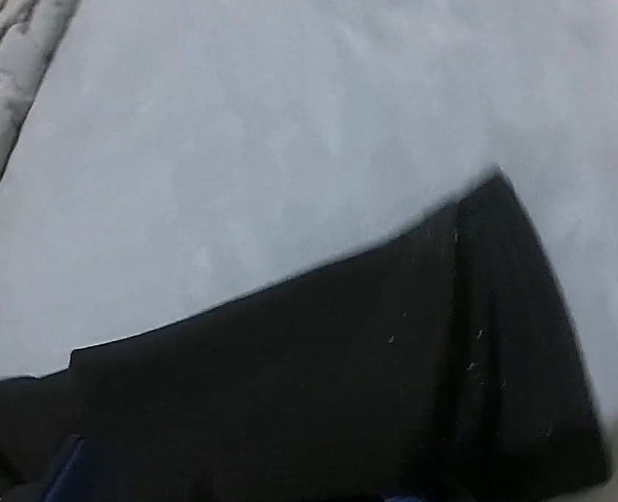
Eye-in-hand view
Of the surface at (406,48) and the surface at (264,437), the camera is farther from the surface at (406,48).
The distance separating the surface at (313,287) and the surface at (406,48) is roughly 12.4 centimeters.
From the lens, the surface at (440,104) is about 18.3 centimeters away.
